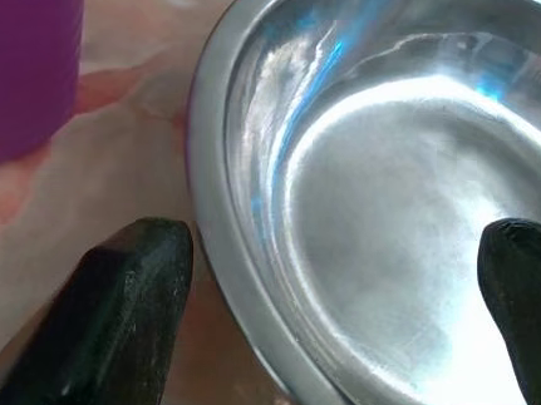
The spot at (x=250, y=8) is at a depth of 5.2 in.
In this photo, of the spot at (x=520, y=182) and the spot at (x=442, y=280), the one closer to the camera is the spot at (x=442, y=280).
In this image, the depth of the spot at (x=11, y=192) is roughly 5.6 in.
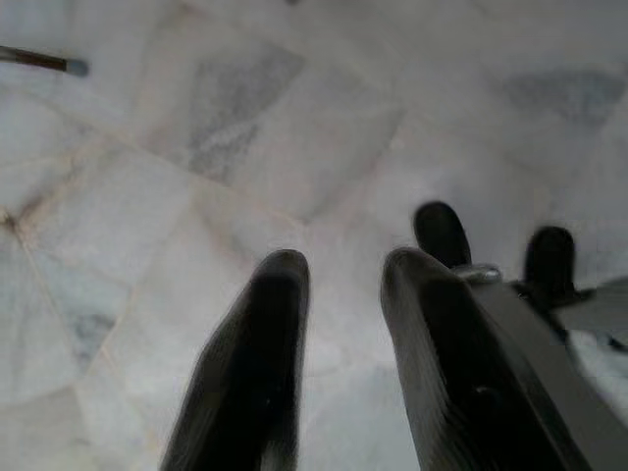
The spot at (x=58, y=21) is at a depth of 29.2 in.
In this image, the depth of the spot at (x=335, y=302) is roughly 26.5 in.
